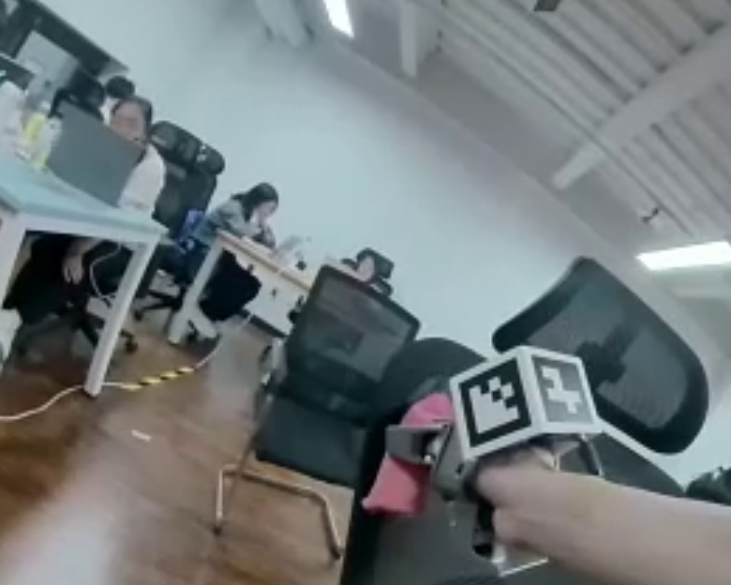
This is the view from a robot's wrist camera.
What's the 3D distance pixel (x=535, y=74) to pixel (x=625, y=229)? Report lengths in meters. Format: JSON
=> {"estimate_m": 1.66}
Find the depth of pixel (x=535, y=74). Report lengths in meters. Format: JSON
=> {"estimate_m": 3.19}
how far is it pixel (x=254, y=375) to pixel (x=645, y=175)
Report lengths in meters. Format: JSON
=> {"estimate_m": 3.32}
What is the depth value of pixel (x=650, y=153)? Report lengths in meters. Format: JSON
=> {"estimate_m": 2.81}
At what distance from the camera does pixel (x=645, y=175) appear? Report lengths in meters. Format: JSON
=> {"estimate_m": 3.07}
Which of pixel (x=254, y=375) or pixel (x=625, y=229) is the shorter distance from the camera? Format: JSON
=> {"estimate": "pixel (x=254, y=375)"}
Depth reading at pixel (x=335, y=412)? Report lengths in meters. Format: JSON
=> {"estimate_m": 1.70}
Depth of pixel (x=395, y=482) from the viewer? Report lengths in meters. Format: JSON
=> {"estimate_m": 0.36}
